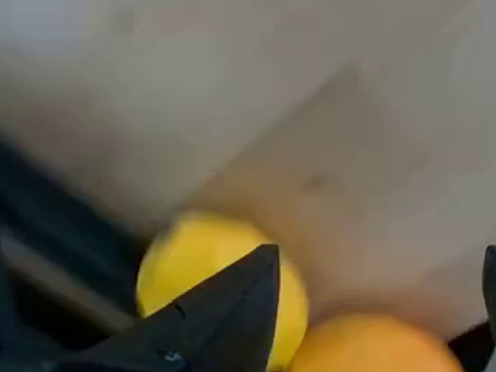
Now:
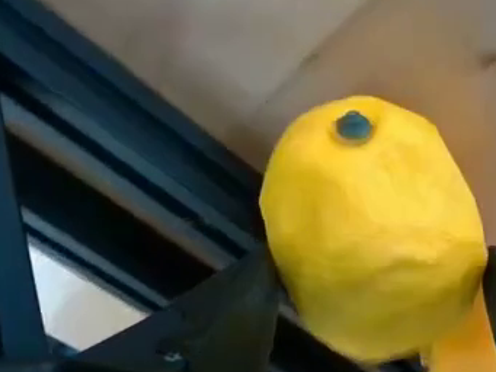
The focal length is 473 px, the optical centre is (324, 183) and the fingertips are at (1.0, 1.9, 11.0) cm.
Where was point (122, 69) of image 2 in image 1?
[73, 186]
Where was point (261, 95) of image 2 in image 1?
[169, 199]
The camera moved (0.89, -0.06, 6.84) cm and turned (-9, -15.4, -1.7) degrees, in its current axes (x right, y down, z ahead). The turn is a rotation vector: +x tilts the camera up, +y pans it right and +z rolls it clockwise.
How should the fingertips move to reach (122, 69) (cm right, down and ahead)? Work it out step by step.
In image 1: (73, 186)
Lens distortion: small
Corrected for the turn = (73, 186) rotated by (9, 15.4, 1.7) degrees = (218, 109)
Parallax in x = 218 - 122 = 96 px
Pixels from centre = 218 - 324 = -106 px
Depth = (focal length * move right - pixels from centre * move ahead) / parallax = (473 * 0.89 - (-106) * 6.84) / 96 = (420.97 - (-725.04)) / 96 = 1146.01 / 96 = 11.9 cm
Right of the camera = (x - centre x) * depth / focal length = (122 - 324) * 11.9 / 473 = -5.1 cm
Down from the camera = (y - centre y) * depth / focal length = (69 - 183) * 11.9 / 473 = -2.9 cm
From the fingertips = (right, down, depth) - fingertips = (-5.1, -2.9, 11.9) - (1.0, 1.9, 11.0) = (-6.1, -4.8, 0.9) cm
Would the fingertips close on that exact spot? no
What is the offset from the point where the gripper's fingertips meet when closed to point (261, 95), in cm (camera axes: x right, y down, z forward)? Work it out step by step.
In image 1: (169, 199)
Lens distortion: small
Corrected for the turn = (169, 199) rotated by (9, 15.4, 1.7) degrees = (302, 122)
Parallax in x = 302 - 261 = 41 px
Pixels from centre = 302 - 324 = -22 px
Depth = (focal length * move right - pixels from centre * move ahead) / parallax = (473 * 0.89 - (-22) * 6.84) / 41 = (420.97 - (-150.48)) / 41 = 571.45 / 41 = 13.9 cm
Right of the camera = (x - centre x) * depth / focal length = (261 - 324) * 13.9 / 473 = -1.9 cm
Down from the camera = (y - centre y) * depth / focal length = (95 - 183) * 13.9 / 473 = -2.6 cm
From the fingertips = (right, down, depth) - fingertips = (-1.9, -2.6, 13.9) - (1.0, 1.9, 11.0) = (-2.9, -4.5, 2.9) cm
Would the fingertips close on that exact spot? no
